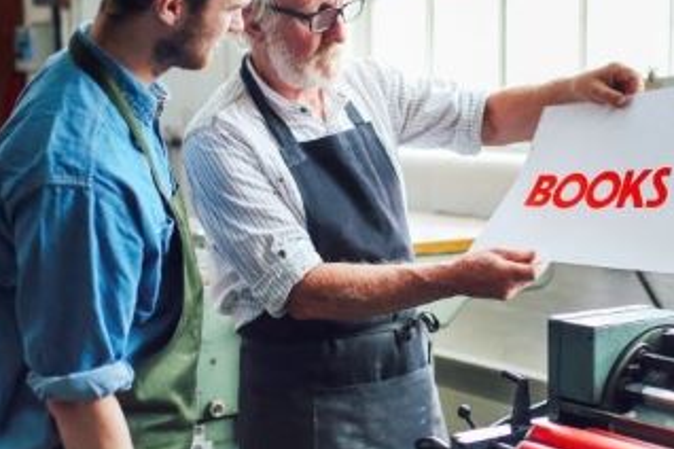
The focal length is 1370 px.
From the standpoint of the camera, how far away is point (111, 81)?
64.5 inches

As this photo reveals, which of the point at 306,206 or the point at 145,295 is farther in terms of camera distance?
the point at 306,206

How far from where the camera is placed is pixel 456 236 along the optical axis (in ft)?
10.4

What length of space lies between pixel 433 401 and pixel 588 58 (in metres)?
1.63

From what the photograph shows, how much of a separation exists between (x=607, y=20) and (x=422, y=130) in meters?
1.37

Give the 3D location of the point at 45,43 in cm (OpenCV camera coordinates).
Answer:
(-105, -65, 507)

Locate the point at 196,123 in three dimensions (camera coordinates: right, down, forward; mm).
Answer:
(-209, -150, 2076)

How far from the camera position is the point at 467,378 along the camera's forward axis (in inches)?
141

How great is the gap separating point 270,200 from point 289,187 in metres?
0.06

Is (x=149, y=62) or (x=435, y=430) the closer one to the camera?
(x=149, y=62)

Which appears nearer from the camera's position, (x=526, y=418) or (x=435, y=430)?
(x=526, y=418)

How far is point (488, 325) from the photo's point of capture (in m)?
3.76

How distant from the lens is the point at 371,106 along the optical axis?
223 cm

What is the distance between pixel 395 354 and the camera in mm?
2118

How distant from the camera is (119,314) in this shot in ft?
5.10

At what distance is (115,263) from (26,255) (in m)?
0.09

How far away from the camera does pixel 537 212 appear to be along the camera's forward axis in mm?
1923

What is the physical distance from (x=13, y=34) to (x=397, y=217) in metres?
3.45

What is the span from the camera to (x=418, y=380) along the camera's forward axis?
2.15 meters

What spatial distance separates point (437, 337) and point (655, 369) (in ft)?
7.08

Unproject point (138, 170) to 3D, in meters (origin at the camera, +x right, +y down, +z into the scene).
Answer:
(-0.23, -0.06, 1.61)
